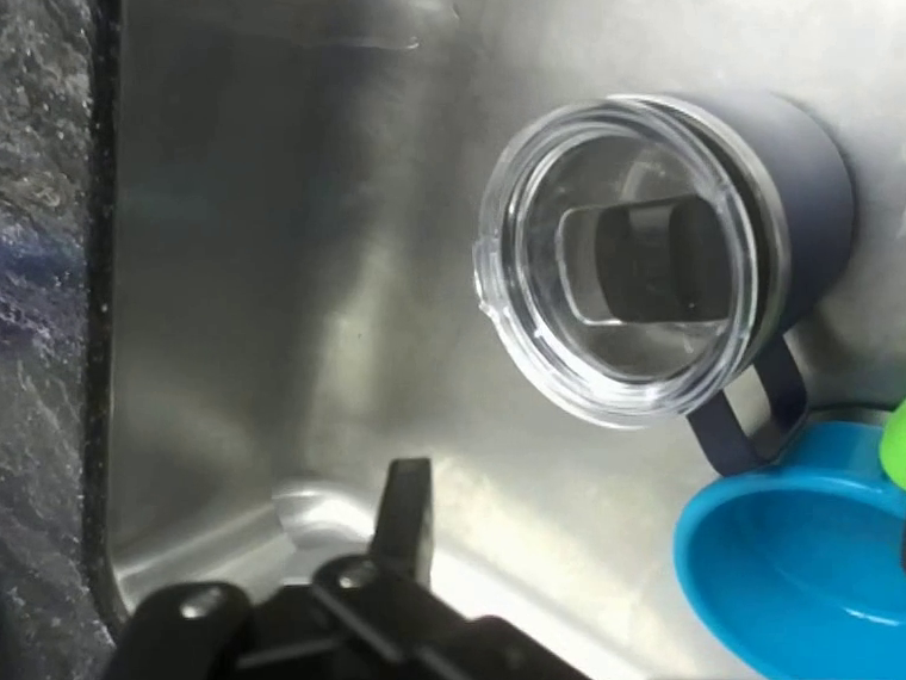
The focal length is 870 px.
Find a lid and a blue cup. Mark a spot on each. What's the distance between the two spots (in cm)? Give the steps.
Lid: at (615, 242), depth ≈ 24.1 cm
Blue cup: at (801, 592), depth ≈ 34.9 cm
Offset across the image ≈ 15.0 cm
Depth offset = 34.9 - 24.1 = 10.8 cm
Distance = √(offset across the image² + depth offset²) = √(15.0² + 10.8²) = 18.5 cm
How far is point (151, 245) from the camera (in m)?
0.337
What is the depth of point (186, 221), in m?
0.347
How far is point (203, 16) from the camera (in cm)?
31.2
